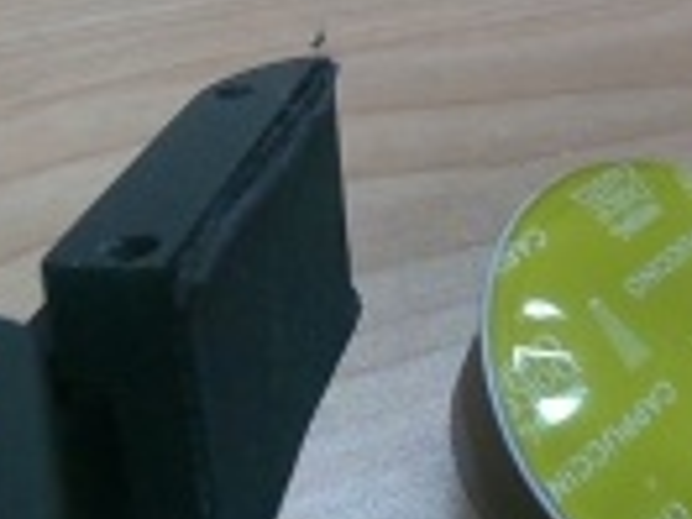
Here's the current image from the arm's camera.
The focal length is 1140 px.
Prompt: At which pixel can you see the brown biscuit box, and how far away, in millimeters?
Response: I can't answer that: there isn't a brown biscuit box in the photo.

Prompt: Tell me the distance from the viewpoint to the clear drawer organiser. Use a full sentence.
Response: There isn't a clear drawer organiser in this view.

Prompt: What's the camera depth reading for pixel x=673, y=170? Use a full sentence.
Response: Pixel x=673, y=170 sits 137 millimeters from the camera.

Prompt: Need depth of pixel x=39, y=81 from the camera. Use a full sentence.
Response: Pixel x=39, y=81 sits 197 millimeters from the camera.

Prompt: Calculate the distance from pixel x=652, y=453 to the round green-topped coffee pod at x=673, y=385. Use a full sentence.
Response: Going straight from pixel x=652, y=453 to the round green-topped coffee pod at x=673, y=385 covers 8 millimeters.

